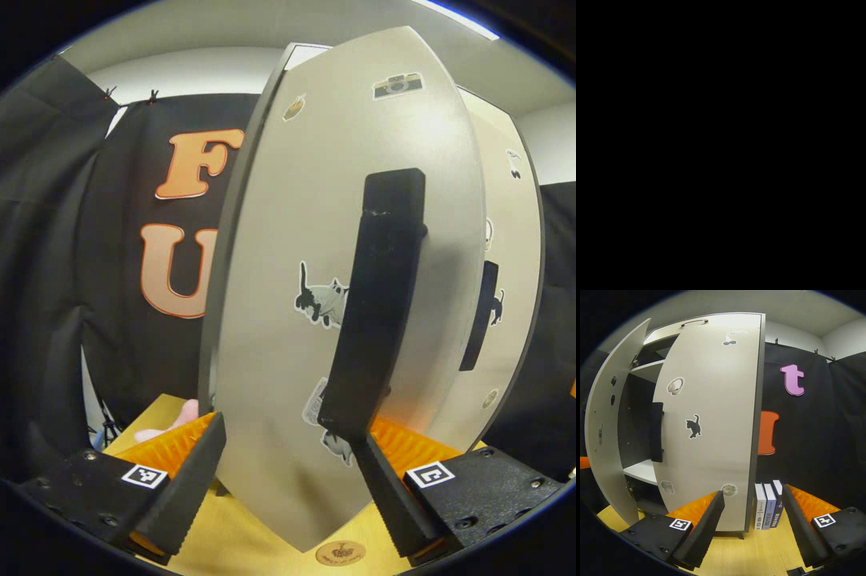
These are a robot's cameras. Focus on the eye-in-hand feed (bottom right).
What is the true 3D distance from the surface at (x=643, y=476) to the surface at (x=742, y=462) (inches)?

16

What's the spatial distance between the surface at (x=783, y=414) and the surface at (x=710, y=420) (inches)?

28

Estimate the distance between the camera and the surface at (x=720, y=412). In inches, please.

12

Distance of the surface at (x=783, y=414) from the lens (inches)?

33

